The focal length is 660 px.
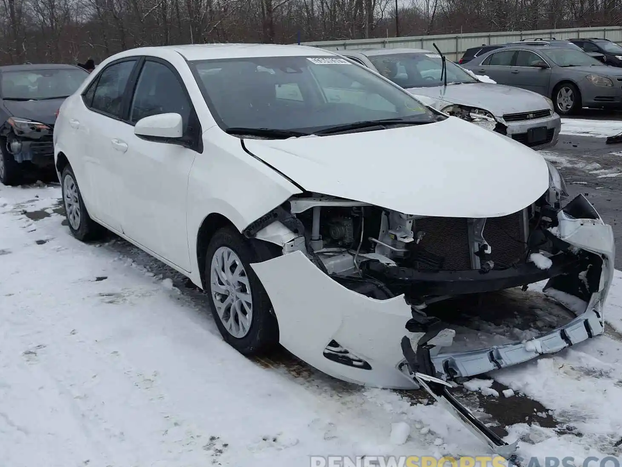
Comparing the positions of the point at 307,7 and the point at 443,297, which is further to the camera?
the point at 307,7

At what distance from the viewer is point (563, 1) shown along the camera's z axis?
147 feet

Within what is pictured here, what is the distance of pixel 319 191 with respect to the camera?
324cm

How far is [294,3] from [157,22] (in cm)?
816

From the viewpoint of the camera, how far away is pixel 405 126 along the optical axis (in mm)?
4236

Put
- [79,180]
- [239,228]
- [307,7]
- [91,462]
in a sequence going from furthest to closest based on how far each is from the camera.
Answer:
[307,7], [79,180], [239,228], [91,462]

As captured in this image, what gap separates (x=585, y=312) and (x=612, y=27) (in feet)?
119

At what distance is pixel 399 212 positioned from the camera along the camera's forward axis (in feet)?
10.6

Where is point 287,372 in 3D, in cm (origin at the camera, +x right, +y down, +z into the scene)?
(-13, 76, 360)

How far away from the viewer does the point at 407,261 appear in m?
3.39

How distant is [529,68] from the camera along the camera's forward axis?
49.0ft

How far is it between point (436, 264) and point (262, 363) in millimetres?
1130

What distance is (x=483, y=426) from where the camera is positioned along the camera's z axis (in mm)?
2799

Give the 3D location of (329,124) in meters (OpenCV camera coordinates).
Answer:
(0.12, -0.69, 4.14)

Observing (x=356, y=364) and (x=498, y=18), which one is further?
(x=498, y=18)

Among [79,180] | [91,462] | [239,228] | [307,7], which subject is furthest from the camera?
[307,7]

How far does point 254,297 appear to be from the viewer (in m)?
3.52

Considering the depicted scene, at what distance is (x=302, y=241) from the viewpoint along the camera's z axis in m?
3.27

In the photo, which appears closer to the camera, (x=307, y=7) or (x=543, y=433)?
(x=543, y=433)

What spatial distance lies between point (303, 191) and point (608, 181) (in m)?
5.96

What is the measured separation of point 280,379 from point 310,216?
886mm

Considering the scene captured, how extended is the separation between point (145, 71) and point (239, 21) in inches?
1287

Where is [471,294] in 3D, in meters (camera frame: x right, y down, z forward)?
(0.93, 0.36, 3.83)
